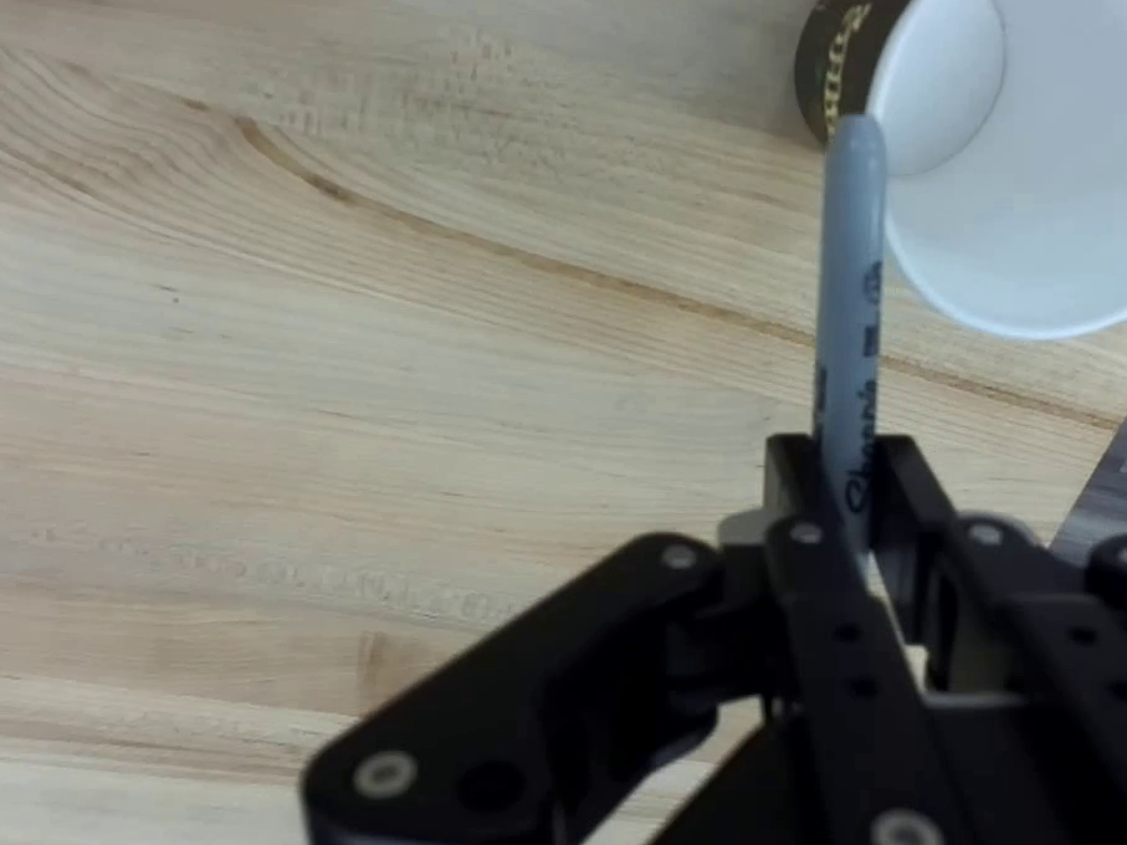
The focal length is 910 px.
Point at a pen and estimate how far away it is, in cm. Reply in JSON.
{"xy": [850, 290], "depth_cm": 15.8}
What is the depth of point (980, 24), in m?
0.26
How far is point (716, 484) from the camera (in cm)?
33.0
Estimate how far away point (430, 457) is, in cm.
30.8
